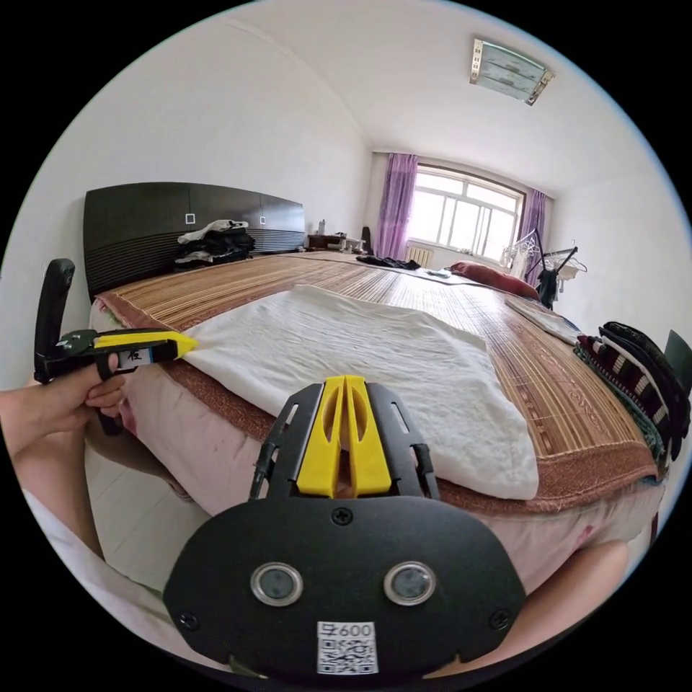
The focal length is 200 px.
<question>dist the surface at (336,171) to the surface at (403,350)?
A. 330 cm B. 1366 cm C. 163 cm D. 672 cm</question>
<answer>A. 330 cm</answer>
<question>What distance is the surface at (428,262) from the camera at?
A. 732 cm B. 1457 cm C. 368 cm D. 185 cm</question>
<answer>C. 368 cm</answer>
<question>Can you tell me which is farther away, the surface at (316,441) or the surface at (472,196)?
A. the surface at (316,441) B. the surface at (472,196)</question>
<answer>B. the surface at (472,196)</answer>
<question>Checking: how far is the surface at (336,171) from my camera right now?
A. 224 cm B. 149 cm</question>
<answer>A. 224 cm</answer>
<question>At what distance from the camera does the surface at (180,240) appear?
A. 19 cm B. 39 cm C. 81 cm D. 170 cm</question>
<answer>C. 81 cm</answer>
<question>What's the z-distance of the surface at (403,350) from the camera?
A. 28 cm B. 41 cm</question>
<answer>A. 28 cm</answer>
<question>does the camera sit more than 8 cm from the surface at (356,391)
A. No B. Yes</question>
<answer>B. Yes</answer>
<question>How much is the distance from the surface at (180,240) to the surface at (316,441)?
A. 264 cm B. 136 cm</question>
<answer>B. 136 cm</answer>
